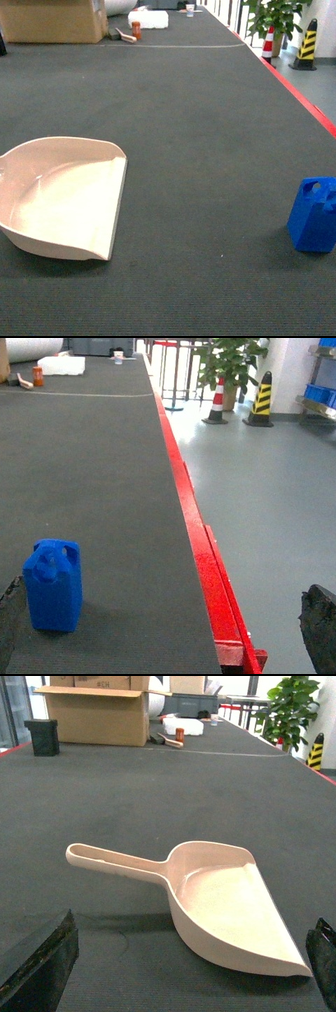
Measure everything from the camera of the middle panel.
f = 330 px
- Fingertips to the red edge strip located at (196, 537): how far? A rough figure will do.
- 415 millimeters
